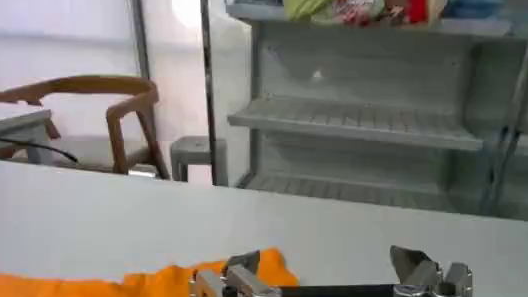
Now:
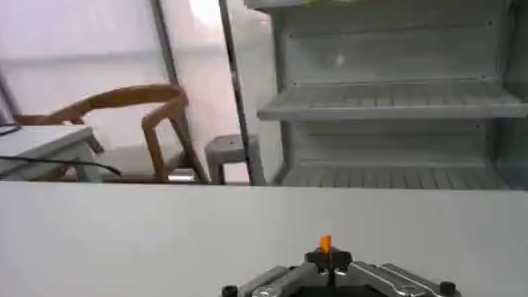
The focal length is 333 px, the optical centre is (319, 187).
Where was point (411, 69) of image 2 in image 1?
[379, 95]
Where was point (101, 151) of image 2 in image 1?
[57, 137]
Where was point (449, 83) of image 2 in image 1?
[413, 112]
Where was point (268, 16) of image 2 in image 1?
[248, 26]
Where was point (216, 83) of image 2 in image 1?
[189, 83]
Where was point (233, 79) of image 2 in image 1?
[207, 82]
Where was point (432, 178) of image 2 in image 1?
[390, 199]
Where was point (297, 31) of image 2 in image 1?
[276, 44]
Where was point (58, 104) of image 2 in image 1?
[16, 82]
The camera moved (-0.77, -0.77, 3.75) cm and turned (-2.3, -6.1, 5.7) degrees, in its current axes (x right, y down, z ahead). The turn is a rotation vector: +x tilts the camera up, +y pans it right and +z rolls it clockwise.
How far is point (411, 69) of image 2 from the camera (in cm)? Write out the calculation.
In image 1: (379, 95)
Lens distortion: small
Without the rotation = (379, 95) rotated by (2.3, 6.1, -5.7) degrees = (407, 70)
Shift in x = 407 - 411 = -4 px, too small to triangulate
Depth by eye ~ 135.5 cm
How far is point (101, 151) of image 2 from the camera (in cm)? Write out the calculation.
In image 1: (57, 137)
Lens distortion: small
Without the rotation = (57, 137) rotated by (2.3, 6.1, -5.7) degrees = (105, 150)
Shift in x = 105 - 101 = 4 px, too small to triangulate
Depth by eye ~ 166.6 cm
